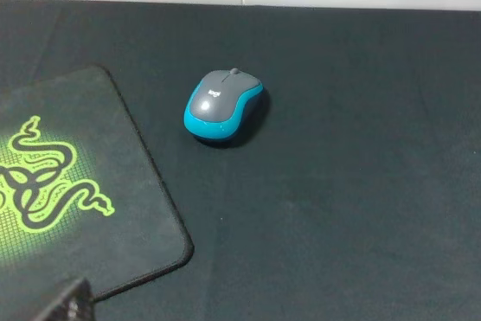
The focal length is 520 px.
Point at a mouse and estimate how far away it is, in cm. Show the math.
Location: (225, 98)
Edge pixels: (195, 89), (245, 119)
Size in the image = √((245 - 195)² + (119 - 89)²) = 58 px
Actual size ≈ 5.6 cm
Distance = focal length · actual size / size in the image = 520 · 5.6 / 58 = 50.2 cm
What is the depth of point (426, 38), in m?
0.61
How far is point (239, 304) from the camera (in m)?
0.40
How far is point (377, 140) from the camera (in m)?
0.50
